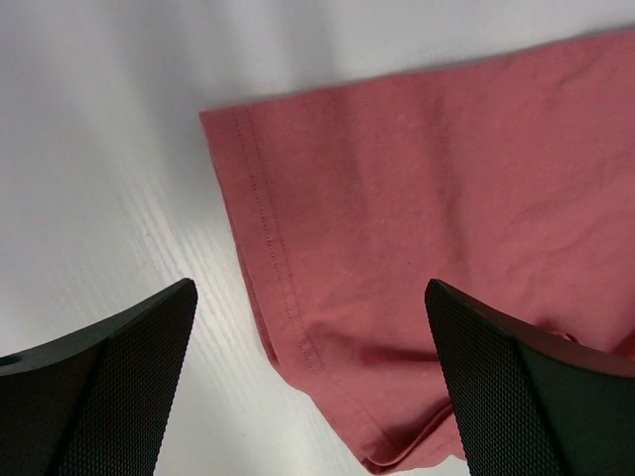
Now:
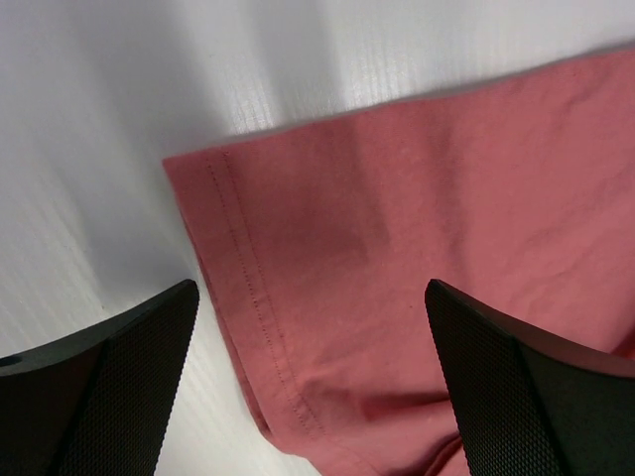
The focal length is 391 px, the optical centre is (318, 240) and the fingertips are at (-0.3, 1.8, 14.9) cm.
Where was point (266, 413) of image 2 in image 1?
[275, 344]
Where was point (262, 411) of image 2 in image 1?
[271, 342]
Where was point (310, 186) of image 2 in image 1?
[317, 144]
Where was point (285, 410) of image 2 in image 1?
[291, 343]
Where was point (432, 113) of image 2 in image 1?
[425, 85]
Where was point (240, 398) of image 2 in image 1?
[254, 328]
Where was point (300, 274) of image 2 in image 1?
[308, 221]
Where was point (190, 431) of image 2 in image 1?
[211, 355]
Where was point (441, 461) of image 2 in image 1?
[436, 422]
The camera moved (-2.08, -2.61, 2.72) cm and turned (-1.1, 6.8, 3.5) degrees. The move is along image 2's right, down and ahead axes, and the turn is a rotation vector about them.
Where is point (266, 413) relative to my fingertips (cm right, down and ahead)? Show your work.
Same point in image 1: (275, 344)
Lens distortion: small
Corrected for the turn = (275, 344) rotated by (1.1, -6.8, -3.5) degrees = (234, 342)
Disparity in y = 342 - 413 = -71 px
Pixels from centre = 342 - 240 = 102 px
Depth = (focal length * move down - pixels from centre * move ahead) / disparity = (391 * (-2.61) - 102 * 2.72) / (-71) = (-1020.51 - 277.44) / (-71) = -1297.95 / (-71) = 18.3 cm
Right of the camera = (x - centre x) * depth / focal length = (266 - 318) * 18.3 / 391 = -2.4 cm
Down from the camera = (y - centre y) * depth / focal length = (413 - 240) * 18.3 / 391 = 8.1 cm
From the fingertips = (right, down, depth) - fingertips = (-2.4, 8.1, 18.3) - (-0.3, 1.8, 14.9) = (-2.1, 6.3, 3.4) cm
Between the fingers? no
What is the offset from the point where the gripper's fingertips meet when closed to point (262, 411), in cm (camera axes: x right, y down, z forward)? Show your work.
Same point in image 1: (271, 342)
Lens distortion: small
Corrected for the turn = (271, 342) rotated by (1.1, -6.8, -3.5) degrees = (230, 340)
Disparity in y = 340 - 411 = -71 px
Pixels from centre = 340 - 240 = 100 px
Depth = (focal length * move down - pixels from centre * move ahead) / disparity = (391 * (-2.61) - 100 * 2.72) / (-71) = (-1020.51 - 272) / (-71) = -1292.51 / (-71) = 18.2 cm
Right of the camera = (x - centre x) * depth / focal length = (262 - 318) * 18.2 / 391 = -2.6 cm
Down from the camera = (y - centre y) * depth / focal length = (411 - 240) * 18.2 / 391 = 8.0 cm
From the fingertips = (right, down, depth) - fingertips = (-2.6, 8.0, 18.2) - (-0.3, 1.8, 14.9) = (-2.3, 6.2, 3.3) cm
Between the fingers? no
